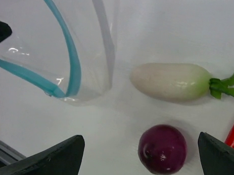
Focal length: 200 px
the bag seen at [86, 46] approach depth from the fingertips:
29.1 cm
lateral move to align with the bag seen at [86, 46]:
Left: 12.0 cm
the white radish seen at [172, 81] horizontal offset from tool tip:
Right: 4.0 cm
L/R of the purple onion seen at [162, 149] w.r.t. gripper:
Right
